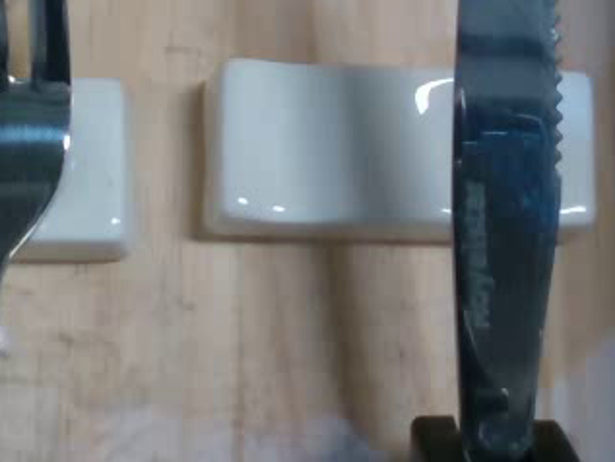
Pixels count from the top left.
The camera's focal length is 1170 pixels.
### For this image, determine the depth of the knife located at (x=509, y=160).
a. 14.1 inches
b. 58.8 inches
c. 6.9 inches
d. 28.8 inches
c. 6.9 inches

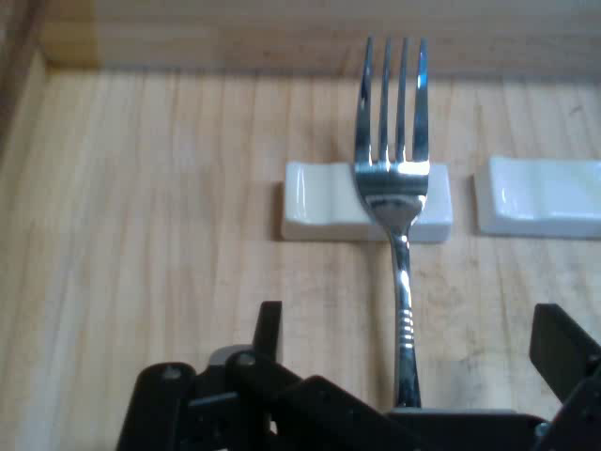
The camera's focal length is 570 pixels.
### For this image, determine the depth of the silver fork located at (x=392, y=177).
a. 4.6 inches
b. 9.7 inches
b. 9.7 inches

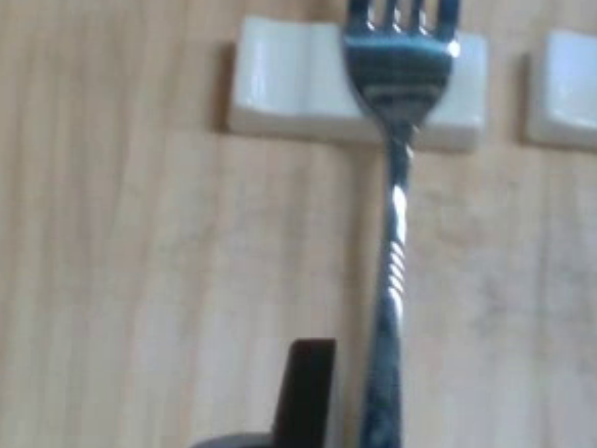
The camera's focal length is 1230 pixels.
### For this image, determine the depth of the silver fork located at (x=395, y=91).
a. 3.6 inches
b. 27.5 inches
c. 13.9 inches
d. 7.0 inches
c. 13.9 inches

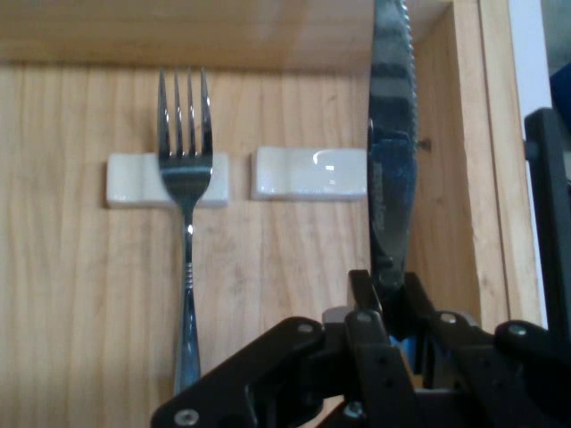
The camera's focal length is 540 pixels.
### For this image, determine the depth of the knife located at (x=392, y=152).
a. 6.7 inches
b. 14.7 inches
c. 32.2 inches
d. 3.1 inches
a. 6.7 inches

